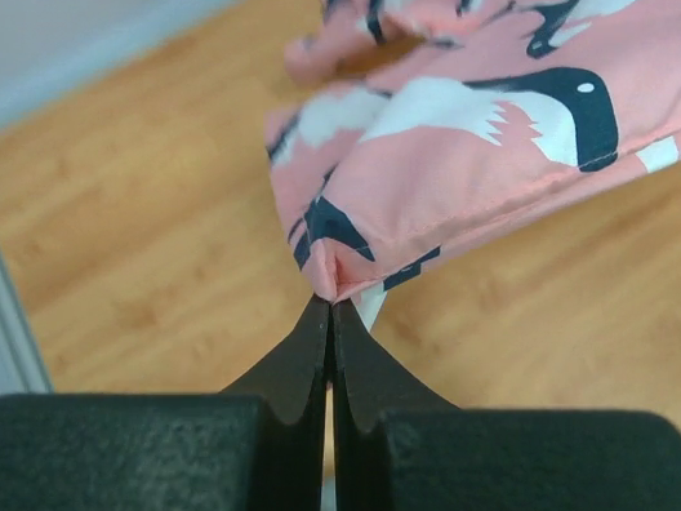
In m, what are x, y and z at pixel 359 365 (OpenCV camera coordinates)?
(0.003, 0.021, 0.095)

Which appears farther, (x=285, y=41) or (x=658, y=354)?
(x=285, y=41)

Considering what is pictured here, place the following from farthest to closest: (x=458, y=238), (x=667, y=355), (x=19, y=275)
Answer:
1. (x=19, y=275)
2. (x=667, y=355)
3. (x=458, y=238)

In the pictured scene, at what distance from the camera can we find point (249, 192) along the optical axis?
1.683 ft

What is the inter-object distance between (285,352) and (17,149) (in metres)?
0.580

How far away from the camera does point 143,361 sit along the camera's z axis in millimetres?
482

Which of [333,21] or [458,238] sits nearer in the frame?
[458,238]

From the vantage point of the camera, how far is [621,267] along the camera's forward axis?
0.470 m

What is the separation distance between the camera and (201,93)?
543 mm

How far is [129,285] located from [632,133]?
1.525 feet

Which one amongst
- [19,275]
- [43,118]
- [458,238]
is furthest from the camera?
[43,118]

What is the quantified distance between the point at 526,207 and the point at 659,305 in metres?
0.396

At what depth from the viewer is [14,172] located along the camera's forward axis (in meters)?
0.538

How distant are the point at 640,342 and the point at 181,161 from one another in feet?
1.569

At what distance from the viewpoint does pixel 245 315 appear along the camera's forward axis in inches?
19.12

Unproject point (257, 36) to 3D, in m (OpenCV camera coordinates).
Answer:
(-0.093, -0.245, 0.554)

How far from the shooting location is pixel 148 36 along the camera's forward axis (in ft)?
1.858

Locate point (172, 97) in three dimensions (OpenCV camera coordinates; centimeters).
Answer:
(-18.5, -17.4, 54.5)

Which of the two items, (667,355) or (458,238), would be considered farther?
(667,355)

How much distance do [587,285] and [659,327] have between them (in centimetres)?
7.1

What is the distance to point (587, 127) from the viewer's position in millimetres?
153

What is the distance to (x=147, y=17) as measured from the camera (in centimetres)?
56.0

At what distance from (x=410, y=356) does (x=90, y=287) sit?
324 millimetres
